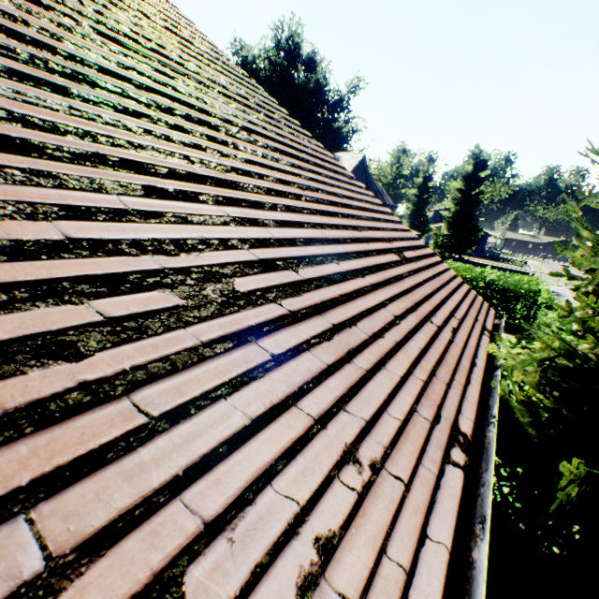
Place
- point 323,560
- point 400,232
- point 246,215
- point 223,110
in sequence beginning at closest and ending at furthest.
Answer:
point 323,560 → point 246,215 → point 223,110 → point 400,232

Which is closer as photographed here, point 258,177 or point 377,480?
point 377,480

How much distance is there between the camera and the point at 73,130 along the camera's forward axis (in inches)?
62.2

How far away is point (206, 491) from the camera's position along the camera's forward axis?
1.03m

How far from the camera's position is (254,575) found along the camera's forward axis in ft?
3.23

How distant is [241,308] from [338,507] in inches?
41.3

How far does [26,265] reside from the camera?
1.07 meters

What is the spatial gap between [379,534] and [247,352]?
1045 mm

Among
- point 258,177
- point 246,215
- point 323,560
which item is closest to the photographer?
point 323,560

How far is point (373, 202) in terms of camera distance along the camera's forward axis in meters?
5.11

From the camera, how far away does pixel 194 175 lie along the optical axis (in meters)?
2.07

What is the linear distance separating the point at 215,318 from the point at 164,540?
0.86 m

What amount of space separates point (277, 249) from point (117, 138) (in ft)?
3.86

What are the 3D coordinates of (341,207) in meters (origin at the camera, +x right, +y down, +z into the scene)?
(0.53, -1.17, 3.79)

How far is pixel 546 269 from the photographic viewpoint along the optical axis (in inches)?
2347

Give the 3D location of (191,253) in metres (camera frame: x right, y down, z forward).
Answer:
(-0.59, -0.25, 1.63)

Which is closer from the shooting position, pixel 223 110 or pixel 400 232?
pixel 223 110

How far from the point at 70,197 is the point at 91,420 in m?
1.00

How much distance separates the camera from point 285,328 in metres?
1.78

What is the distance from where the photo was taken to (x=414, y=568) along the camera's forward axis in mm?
1406

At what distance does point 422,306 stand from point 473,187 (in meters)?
47.6

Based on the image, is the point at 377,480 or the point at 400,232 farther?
the point at 400,232

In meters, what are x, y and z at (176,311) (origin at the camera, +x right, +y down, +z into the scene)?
(-0.56, 0.05, 1.36)
